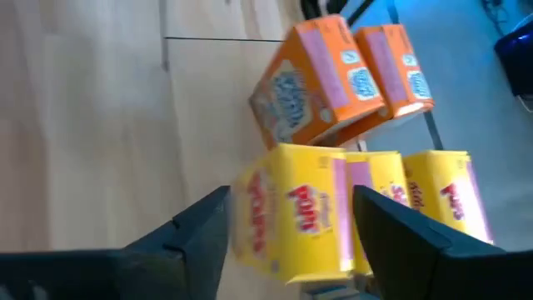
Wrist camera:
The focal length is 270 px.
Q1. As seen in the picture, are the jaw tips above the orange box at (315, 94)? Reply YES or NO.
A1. NO

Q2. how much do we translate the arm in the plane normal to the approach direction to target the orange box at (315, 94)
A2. right: 0.7 inches, up: 1.1 inches

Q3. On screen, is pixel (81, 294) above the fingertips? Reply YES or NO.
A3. NO

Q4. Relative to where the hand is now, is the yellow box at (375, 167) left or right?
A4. right

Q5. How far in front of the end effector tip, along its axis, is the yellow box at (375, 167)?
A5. 2.1 inches

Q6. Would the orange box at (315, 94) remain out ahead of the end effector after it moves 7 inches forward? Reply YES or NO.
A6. NO

